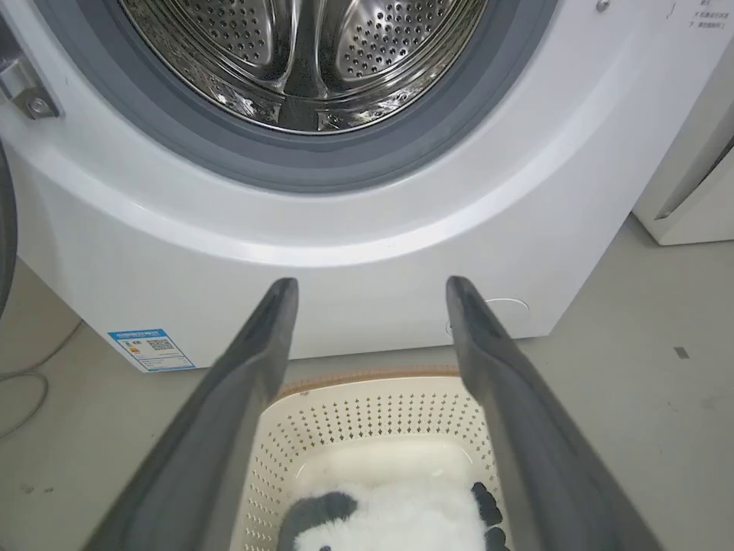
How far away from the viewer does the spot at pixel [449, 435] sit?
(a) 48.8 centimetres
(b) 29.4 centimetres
a
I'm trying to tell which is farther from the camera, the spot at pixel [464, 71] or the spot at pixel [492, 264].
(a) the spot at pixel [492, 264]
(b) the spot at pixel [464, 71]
a
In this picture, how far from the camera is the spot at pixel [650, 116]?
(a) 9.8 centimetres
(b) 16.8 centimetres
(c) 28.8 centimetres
c
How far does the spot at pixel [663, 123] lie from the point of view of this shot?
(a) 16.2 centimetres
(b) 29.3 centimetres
b
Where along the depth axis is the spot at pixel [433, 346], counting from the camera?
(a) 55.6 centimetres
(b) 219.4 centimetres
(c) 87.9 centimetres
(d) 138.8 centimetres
a
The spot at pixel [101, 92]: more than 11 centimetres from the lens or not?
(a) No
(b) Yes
b
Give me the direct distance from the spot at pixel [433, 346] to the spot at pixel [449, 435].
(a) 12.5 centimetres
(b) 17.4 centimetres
a
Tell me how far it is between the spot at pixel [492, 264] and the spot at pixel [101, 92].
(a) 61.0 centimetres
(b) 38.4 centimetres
b
